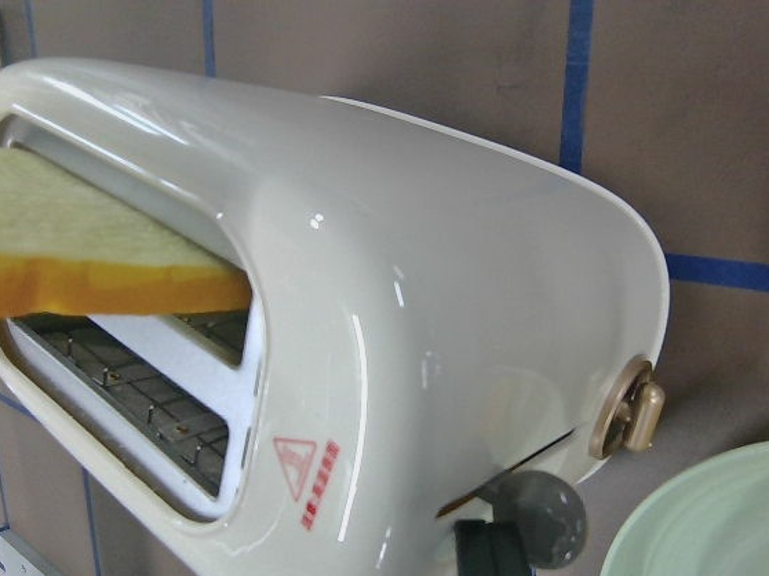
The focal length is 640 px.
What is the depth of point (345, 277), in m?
0.131
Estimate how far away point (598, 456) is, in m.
0.220
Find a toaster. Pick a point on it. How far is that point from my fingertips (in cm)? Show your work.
Where the fingertips would meet: at (486, 561), depth ≈ 16.0 cm
Toaster: at (454, 324), depth ≈ 13.8 cm
Ahead = object depth − fingertip depth = 13.8 − 16.0 = -2.2 cm
Right of the fingertips ≈ -0.9 cm
Down from the fingertips ≈ -5.9 cm
Straight-line distance = √(ahead² + right² + down²) = √((-2.2)² + (-0.9)² + (-5.9)²) = 6.4 cm
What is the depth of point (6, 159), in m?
0.189
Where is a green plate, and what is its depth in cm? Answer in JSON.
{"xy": [714, 547], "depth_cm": 25.9}
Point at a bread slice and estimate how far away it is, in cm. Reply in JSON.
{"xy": [76, 254], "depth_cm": 14.0}
